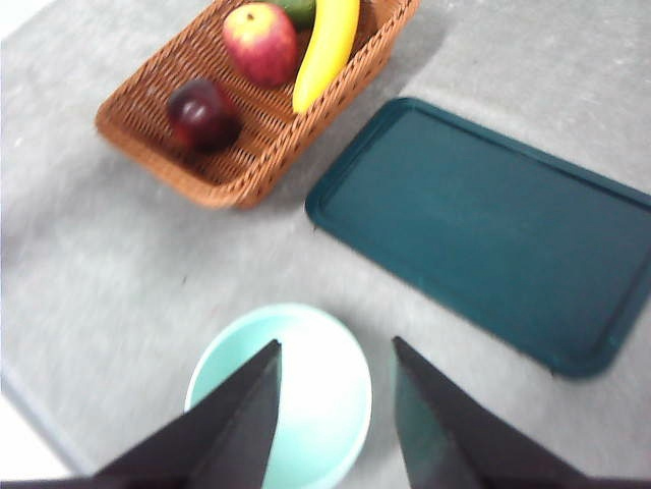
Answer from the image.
For the red-yellow apple and the flat dark teal tray located at (488,230), the object farther from the fingertips of the gripper is the red-yellow apple.
Between the basket located at (153,127) and the dark maroon plum, the object the gripper's fingertips would have to travel farther to reach is the basket.
the on-screen vertical direction for getting the basket located at (153,127) to the yellow banana is up
If the robot picked up the dark maroon plum, it would carry it to the yellow banana by moving it to the right in the frame.
